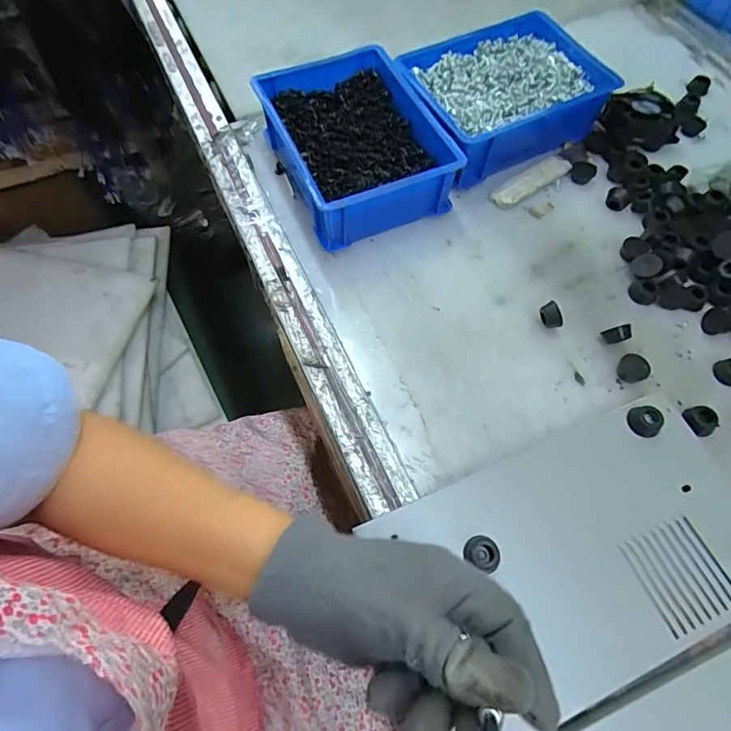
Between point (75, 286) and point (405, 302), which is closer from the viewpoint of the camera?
point (405, 302)

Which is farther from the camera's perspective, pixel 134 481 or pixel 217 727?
pixel 217 727

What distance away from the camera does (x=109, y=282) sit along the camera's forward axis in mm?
1053

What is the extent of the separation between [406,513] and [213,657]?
20.1cm

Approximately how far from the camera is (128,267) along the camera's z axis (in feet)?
3.53

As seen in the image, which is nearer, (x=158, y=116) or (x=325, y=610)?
(x=325, y=610)

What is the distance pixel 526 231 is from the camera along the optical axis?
1.555 ft

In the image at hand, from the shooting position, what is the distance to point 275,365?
147.7 cm

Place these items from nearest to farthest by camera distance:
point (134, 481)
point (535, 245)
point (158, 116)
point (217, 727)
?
point (134, 481) → point (217, 727) → point (535, 245) → point (158, 116)

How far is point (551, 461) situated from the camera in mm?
362

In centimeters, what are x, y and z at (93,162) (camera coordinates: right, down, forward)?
(-62.3, -46.5, 107.3)

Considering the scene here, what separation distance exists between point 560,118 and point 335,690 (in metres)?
0.58

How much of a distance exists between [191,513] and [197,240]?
115.4cm

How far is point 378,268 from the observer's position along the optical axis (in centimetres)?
44.8

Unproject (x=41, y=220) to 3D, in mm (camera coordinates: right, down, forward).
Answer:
(-815, -366, 1179)

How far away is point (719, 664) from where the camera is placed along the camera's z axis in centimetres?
29.9

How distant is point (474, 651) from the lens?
21.4 cm

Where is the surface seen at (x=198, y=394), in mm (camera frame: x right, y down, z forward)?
(-373, 64, 1049)

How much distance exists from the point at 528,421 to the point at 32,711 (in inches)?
13.43

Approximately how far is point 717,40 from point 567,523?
0.67 meters

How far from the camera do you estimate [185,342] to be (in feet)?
3.55

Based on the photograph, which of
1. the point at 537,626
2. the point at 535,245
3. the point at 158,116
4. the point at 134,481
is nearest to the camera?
the point at 134,481

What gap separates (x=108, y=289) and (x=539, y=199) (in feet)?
3.11
